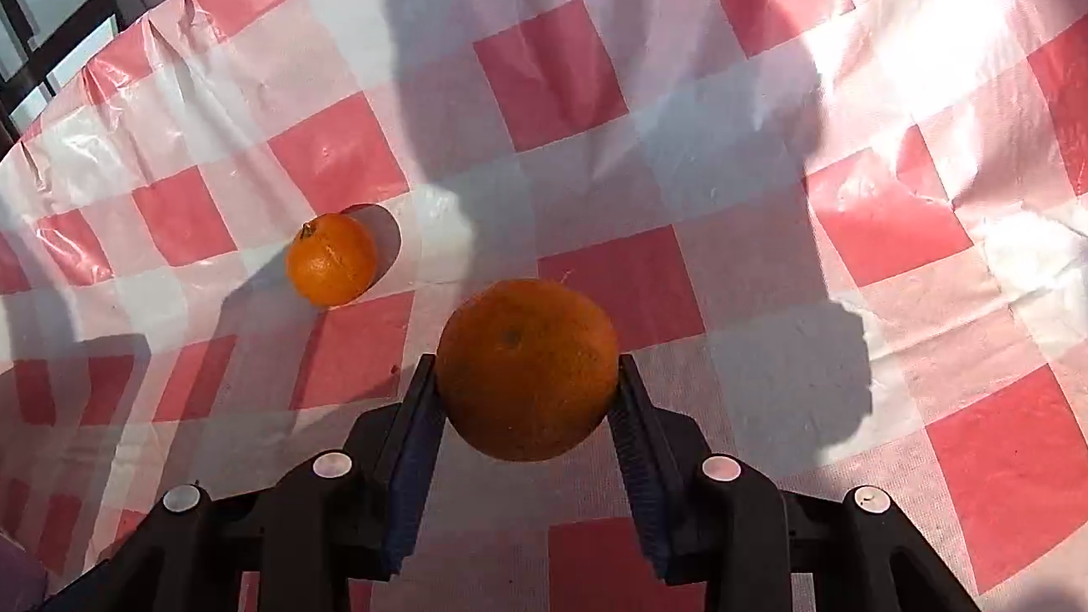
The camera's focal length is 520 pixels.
[request] How wide does the hand have to open to take the brown fruit at <529, 354>?
[reply] Approximately 38mm.
[request] Along the viewing direction, how far away is the brown fruit at <529, 354>?
[reply] Approximately 99mm.
